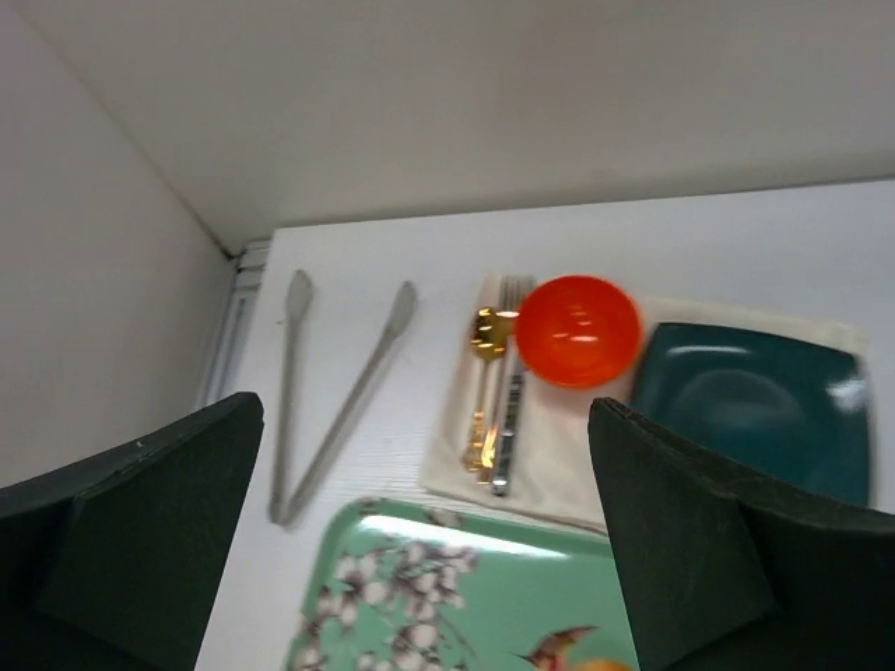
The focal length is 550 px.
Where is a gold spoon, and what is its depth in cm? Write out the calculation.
Location: (485, 334)
Endpoints: (479, 469), (490, 307)
Size in the image = √((490 - 479)² + (469 - 307)²) = 162 px
Actual size ≈ 16.7 cm
Distance from the camera = focal length × actual size / size in the image = 550 × 16.7 / 162 = 56.7 cm
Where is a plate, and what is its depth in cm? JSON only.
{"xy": [772, 401], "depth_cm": 46.9}
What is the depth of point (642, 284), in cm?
56.8
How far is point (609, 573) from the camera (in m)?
0.441
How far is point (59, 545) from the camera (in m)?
0.074
